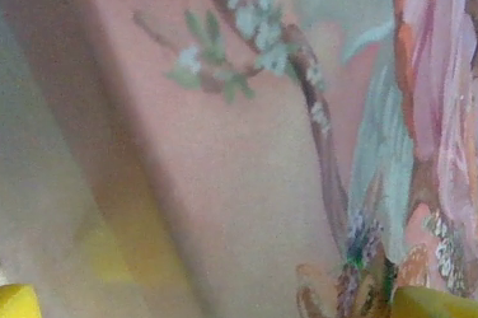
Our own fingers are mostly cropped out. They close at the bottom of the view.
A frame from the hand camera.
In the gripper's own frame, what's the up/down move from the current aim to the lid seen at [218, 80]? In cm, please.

up: 5.3 cm

